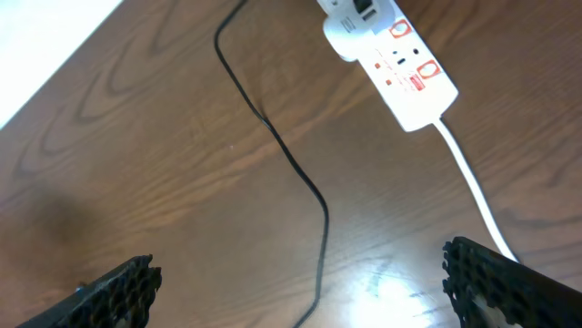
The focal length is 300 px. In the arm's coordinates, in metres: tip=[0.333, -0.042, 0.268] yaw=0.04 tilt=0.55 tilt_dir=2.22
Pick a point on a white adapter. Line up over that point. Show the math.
White adapter: pixel (373, 36)
Spot straight below the gripper: (365, 193)
Gap right in the image ≈ 0.014 m
Gap up in the image ≈ 0.165 m
Image right, in the arm's axes = (cos(yaw), sin(yaw)) = (cos(0.04), sin(0.04)) = (0.999, 0.040)
Image up, in the arm's axes = (-sin(yaw), cos(yaw)) = (-0.040, 0.999)
Move = gap right * image right + gap up * image up = 0.014 * (0.999, 0.040) + 0.165 * (-0.040, 0.999) = (0.007, 0.165) m
Goal = tip + move = (0.333, -0.042) + (0.007, 0.165) = (0.340, 0.123) m
Distance to move = sqrt(0.007^2 + 0.165^2) = 0.165 m
Lined up already (within 0.02 m)? 0.165 >= 0.02, so no
